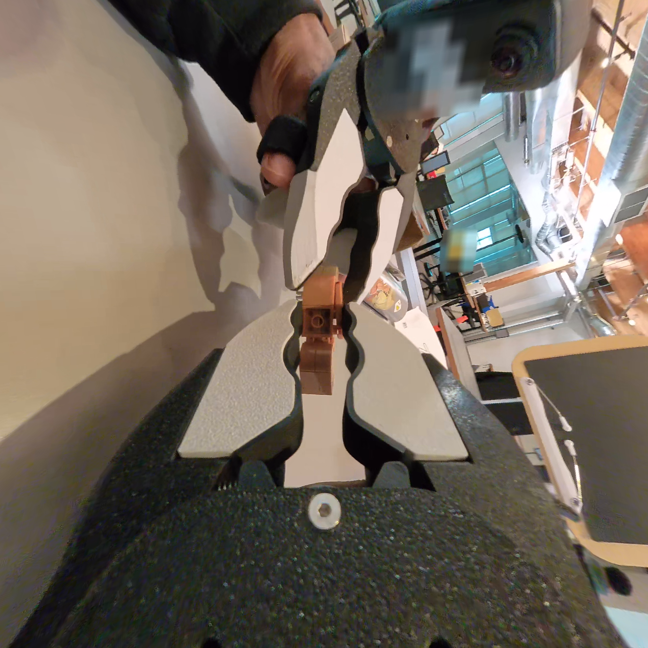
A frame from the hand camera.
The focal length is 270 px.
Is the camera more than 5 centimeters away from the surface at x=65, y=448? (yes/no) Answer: Yes
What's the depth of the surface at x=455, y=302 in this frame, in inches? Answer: 183.7 inches, roughly.
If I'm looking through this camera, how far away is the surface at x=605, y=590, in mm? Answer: 1729 millimeters or so.
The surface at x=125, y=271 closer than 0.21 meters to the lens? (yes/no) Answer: Yes
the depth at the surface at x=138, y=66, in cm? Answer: 17.6 centimeters.
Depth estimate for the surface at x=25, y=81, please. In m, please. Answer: I'd say 0.122 meters.
